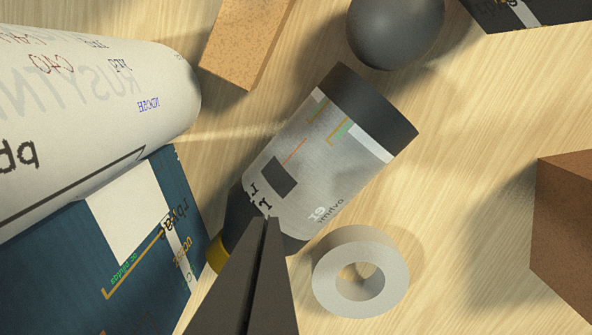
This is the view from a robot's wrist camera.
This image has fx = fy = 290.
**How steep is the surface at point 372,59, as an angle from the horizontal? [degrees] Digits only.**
64

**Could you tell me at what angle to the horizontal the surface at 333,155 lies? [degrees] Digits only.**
7

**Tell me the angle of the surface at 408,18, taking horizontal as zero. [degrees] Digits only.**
5

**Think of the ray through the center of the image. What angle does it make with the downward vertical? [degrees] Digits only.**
20

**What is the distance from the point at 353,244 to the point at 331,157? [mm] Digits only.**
77

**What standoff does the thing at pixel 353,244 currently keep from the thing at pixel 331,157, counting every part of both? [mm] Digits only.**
20

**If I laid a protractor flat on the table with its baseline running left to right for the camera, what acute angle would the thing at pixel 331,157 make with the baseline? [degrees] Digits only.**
50

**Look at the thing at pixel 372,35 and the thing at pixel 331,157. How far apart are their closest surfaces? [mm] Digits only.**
7

